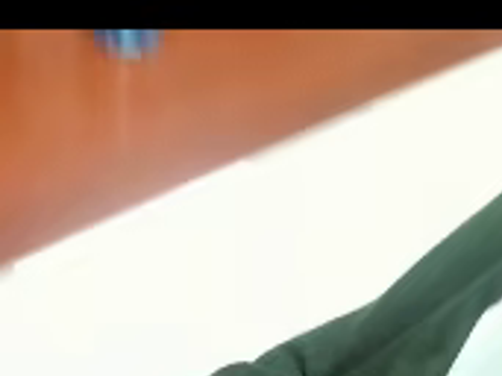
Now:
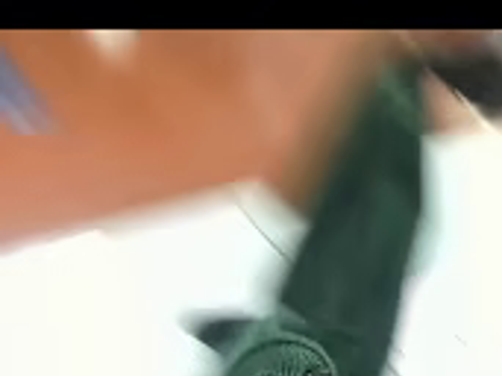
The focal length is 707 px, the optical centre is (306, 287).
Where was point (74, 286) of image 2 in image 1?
[201, 225]
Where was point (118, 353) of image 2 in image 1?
[250, 283]
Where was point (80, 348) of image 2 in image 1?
[215, 282]
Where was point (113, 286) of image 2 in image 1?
[236, 220]
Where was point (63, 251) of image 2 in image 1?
[185, 193]
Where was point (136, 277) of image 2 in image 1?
[256, 208]
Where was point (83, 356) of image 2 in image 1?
[219, 290]
